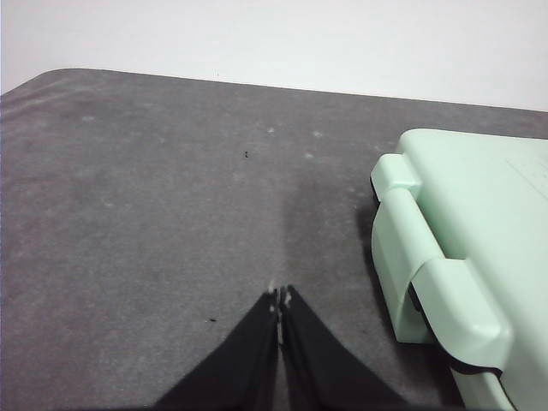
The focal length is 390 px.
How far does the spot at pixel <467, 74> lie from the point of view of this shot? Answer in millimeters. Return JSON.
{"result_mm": 686}
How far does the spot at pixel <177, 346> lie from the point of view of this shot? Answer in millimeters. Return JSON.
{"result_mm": 236}
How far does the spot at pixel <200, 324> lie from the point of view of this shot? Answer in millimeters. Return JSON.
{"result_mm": 251}
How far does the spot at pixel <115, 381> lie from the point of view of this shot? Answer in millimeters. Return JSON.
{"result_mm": 215}
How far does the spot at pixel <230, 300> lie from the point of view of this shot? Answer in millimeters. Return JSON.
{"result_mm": 269}
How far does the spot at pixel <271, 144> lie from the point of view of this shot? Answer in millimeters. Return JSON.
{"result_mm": 487}
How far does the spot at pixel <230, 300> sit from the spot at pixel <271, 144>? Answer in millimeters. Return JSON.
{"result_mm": 261}
